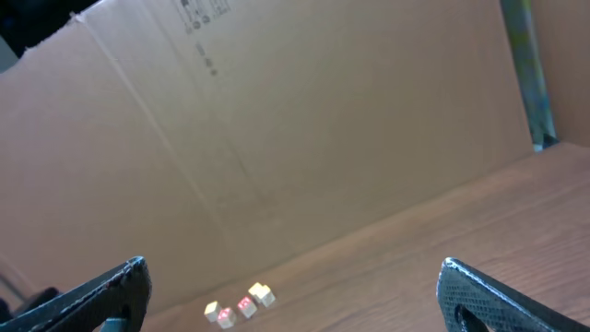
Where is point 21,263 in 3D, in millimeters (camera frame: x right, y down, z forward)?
(-790, 288, 866)

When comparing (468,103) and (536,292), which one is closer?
(536,292)

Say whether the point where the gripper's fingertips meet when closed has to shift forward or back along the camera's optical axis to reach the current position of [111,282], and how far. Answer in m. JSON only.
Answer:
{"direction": "back", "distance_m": 0.020}

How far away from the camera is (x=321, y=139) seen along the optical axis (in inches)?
28.49

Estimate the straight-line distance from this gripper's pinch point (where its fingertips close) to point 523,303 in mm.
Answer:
59

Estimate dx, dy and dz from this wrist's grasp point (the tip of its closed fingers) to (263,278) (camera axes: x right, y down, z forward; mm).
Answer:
(-79, 277, 720)

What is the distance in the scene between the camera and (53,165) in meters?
0.755

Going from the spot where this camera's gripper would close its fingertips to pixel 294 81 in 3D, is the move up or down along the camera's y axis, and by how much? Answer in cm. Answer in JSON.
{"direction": "up", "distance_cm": 22.3}

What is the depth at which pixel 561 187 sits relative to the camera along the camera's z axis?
58.6 centimetres

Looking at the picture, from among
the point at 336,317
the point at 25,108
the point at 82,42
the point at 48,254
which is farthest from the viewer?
the point at 48,254

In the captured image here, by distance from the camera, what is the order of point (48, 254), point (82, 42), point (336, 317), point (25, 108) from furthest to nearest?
point (48, 254) → point (25, 108) → point (82, 42) → point (336, 317)

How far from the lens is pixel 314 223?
799 millimetres

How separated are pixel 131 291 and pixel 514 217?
69.3 centimetres

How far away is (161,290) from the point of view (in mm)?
890

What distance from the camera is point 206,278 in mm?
870

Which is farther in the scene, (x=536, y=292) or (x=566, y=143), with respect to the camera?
(x=566, y=143)

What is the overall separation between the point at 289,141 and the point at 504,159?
0.534 meters

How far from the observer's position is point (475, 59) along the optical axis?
0.654m

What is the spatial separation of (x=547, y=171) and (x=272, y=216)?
2.091ft

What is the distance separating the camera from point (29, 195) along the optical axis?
2.577 ft

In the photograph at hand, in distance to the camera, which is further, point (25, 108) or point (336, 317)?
point (25, 108)

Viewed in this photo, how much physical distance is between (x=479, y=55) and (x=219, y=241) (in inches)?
30.68

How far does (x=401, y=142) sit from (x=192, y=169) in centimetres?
52.2

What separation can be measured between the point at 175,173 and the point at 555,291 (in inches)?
30.34

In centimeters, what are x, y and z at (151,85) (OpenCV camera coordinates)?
(-32.4, -18.3, 68.5)

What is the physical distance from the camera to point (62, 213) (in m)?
0.805

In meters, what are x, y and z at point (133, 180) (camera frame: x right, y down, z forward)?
(-0.410, 0.040, 0.766)
